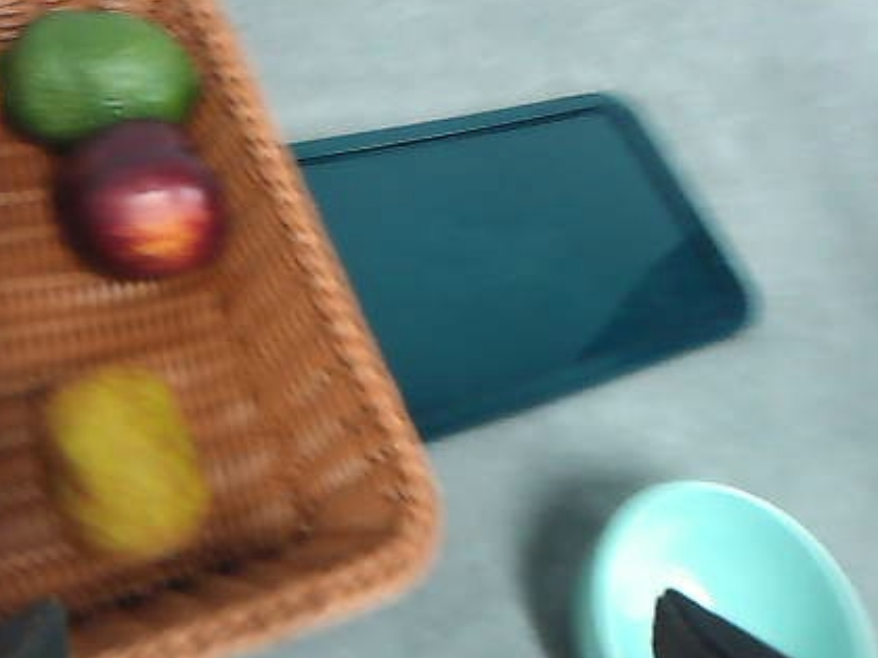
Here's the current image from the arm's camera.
Query: I need the width of the golden-brown fruit. [inches] Reply in plain English.
Result: roughly 1.9 in
Query: How far from the camera would you say the golden-brown fruit is (inches)? Reply in plain English.
Result: About 12.6 in.
